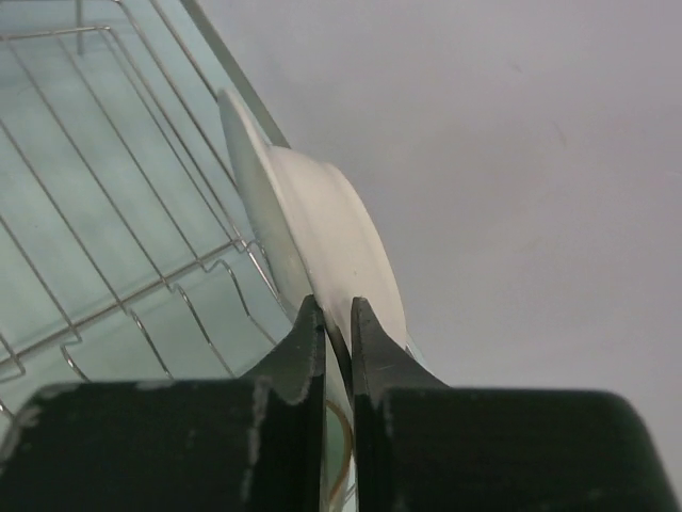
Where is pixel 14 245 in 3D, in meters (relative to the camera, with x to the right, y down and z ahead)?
(-0.217, -0.009, 0.270)

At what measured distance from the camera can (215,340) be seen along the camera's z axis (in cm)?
32.5

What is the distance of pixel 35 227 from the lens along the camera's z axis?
0.279 meters

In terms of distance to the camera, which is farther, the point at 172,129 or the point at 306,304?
the point at 172,129

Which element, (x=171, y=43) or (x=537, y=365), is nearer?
(x=537, y=365)

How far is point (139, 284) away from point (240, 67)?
8.70 inches

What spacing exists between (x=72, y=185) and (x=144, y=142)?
0.217 ft

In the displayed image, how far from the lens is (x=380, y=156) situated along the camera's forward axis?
33.6 centimetres

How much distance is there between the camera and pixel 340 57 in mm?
315

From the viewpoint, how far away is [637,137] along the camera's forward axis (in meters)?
0.223

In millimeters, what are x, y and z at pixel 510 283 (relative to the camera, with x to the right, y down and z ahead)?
(126, 19, 318)

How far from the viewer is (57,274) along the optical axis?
27.8cm

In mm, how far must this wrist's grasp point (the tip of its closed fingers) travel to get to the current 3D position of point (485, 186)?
187

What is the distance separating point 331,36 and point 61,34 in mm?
217

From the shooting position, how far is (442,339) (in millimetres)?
394

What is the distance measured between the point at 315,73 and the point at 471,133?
13.9 centimetres

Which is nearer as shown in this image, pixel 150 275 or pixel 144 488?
pixel 144 488

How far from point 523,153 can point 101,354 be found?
0.308 meters

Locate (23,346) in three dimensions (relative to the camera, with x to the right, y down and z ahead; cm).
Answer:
(-20.1, 5.4, 25.7)

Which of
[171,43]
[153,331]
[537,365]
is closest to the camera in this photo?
[153,331]

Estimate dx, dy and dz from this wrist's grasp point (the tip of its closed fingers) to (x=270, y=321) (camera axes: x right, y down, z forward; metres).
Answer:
(-0.063, 0.036, 0.206)

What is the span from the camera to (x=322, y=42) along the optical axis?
1.043ft

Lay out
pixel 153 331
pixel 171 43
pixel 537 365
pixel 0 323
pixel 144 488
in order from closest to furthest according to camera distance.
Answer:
1. pixel 144 488
2. pixel 0 323
3. pixel 153 331
4. pixel 537 365
5. pixel 171 43

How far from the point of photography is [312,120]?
0.363 meters

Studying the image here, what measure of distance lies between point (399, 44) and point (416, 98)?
37 mm

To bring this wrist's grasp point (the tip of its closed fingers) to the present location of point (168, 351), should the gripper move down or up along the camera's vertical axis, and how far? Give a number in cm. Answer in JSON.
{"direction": "down", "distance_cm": 5.1}

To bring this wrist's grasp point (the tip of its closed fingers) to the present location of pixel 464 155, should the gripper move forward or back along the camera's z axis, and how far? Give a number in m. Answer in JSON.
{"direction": "forward", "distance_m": 0.142}
